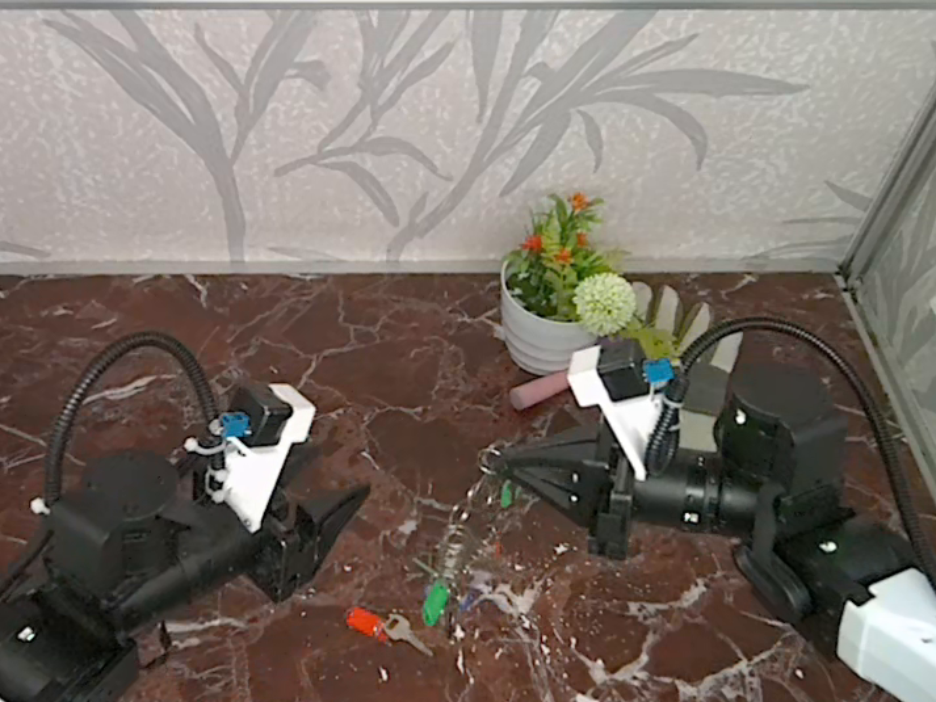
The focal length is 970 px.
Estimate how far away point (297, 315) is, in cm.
119.2
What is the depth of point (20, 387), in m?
1.126
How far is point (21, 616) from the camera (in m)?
0.559
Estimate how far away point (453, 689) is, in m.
0.893
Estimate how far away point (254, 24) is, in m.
1.026
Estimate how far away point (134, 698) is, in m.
0.889
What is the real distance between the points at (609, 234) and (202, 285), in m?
0.531
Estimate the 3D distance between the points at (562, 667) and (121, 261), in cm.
75.4
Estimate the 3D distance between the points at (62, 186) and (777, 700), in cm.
96.5
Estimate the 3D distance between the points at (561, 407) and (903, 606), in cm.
57.0
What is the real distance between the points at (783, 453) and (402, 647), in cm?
44.8
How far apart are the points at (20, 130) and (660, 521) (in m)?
0.847
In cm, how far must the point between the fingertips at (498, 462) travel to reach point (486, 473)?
1.5
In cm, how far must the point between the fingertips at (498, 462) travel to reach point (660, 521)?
12.2
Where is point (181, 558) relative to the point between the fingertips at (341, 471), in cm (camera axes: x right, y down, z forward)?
-9.9, 4.1, -10.9
